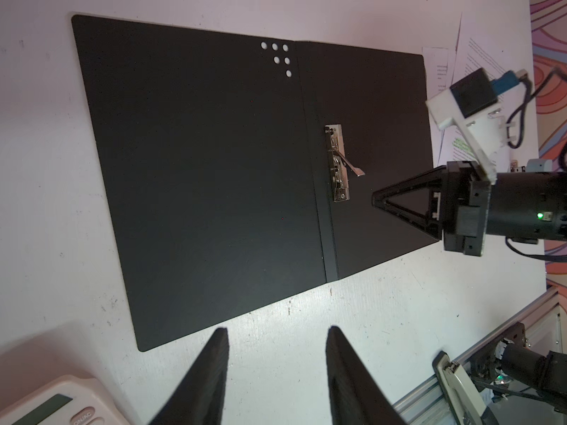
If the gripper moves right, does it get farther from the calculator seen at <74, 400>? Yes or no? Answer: yes
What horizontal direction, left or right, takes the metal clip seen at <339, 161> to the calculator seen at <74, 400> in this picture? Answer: left
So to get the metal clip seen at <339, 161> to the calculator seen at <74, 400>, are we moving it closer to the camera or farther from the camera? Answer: closer
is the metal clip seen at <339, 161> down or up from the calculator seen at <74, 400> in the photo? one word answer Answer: up
